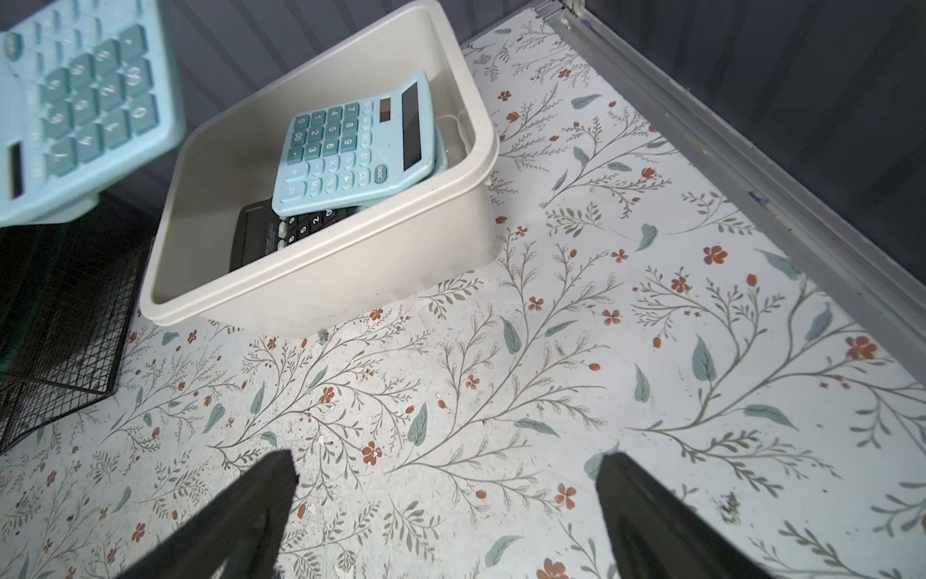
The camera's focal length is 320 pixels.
Prompt: How should I move — left/right, up/down — so the gripper aims at the storage box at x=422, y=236 in inches?
Response: left: 0.8 inches, up: 0.4 inches

Prompt: pointing at the light blue calculator at x=358, y=149: required horizontal and vertical move
Report lengths in inches.
Response: left: 3.2 inches, up: 2.3 inches

Prompt: By how much should the gripper move forward to bring its tips level with the storage box in inches?
Response: 6.6 inches

